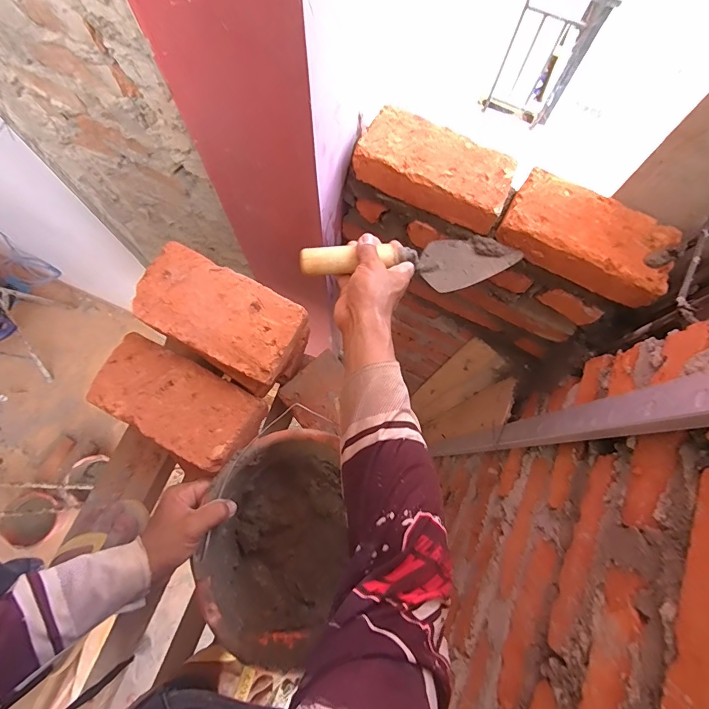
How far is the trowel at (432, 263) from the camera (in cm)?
48.8
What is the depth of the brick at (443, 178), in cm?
50.1
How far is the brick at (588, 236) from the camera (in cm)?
48.6
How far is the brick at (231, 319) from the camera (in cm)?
47.6
